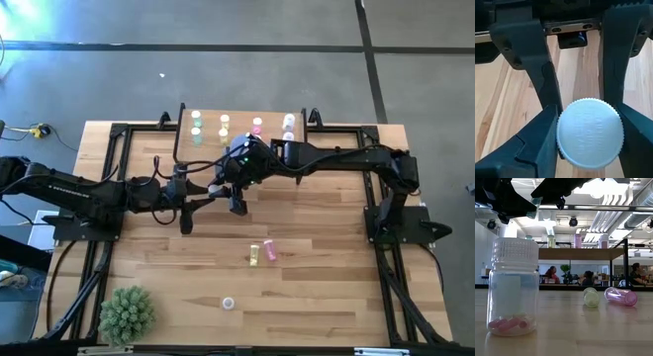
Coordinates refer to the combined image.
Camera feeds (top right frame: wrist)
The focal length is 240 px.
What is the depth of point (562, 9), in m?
0.14
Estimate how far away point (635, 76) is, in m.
0.40
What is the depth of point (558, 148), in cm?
9.0
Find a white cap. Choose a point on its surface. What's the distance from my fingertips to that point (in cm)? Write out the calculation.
Where the fingertips would meet: at (588, 113), depth ≈ 10.9 cm
White cap: at (591, 133), depth ≈ 9.0 cm
Ahead = object depth - fingertip depth = 9.0 - 10.9 = -1.9 cm
Right of the fingertips ≈ -0.1 cm
Down from the fingertips ≈ 0.4 cm
Total distance = sqrt(ahead^2 + right^2 + down^2) = sqrt((-1.9)^2 + (-0.1)^2 + 0.4^2) = 1.9 cm
